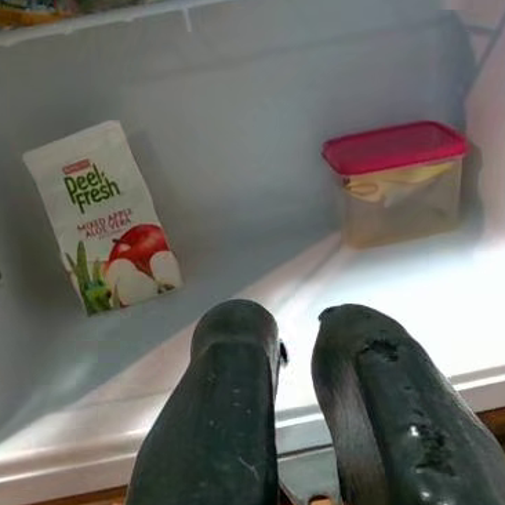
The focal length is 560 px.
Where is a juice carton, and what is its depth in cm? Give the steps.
Location: (108, 213)
Endpoints: (69, 136), (136, 302)
Size in pixels = √((136 − 69)² + (302 − 136)²) = 179 px
Actual size ≈ 12.4 cm
Distance from the camera = focal length × actual size / size in pixels = 560 × 12.4 / 179 = 38.8 cm
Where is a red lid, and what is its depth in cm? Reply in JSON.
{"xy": [395, 148], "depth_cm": 41.7}
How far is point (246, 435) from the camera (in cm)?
6.3
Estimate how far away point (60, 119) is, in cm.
40.1
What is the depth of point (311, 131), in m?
0.442
